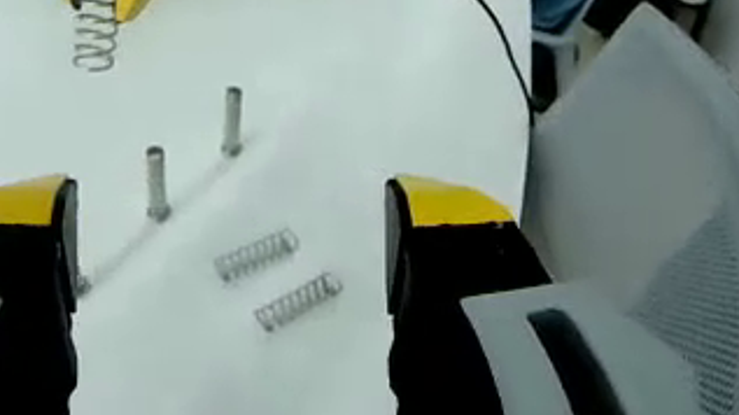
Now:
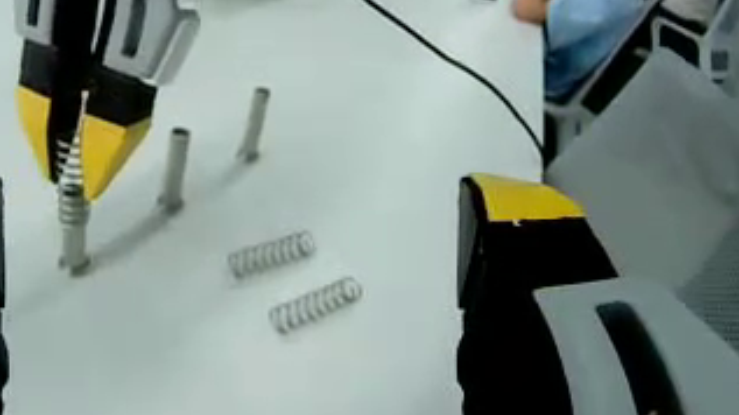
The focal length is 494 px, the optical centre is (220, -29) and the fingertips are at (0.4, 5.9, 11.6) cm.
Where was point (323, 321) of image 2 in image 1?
[308, 315]
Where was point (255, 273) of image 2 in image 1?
[241, 274]
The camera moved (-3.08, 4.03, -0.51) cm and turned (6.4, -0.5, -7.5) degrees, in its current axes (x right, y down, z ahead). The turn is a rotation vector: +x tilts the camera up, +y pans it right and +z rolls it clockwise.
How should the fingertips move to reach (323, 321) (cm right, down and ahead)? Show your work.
Match in image 1: (308, 315)
Lens distortion: too large to triangulate
Depth by eye: about 21.0 cm
Right of the camera: about 5.5 cm
Down from the camera: about 18.7 cm
From the fingertips = (right, down, depth) - fingertips = (5.5, 18.7, 21.0) - (0.4, 5.9, 11.6) = (5.1, 12.8, 9.4) cm
Between the fingers? no
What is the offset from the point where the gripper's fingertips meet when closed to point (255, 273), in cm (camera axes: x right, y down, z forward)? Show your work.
Match in image 1: (241, 274)
Lens distortion: too large to triangulate
Depth by eye: about 24.2 cm
Right of the camera: about 2.0 cm
Down from the camera: about 17.2 cm
From the fingertips = (right, down, depth) - fingertips = (2.0, 17.2, 24.2) - (0.4, 5.9, 11.6) = (1.6, 11.3, 12.6) cm
Between the fingers? no
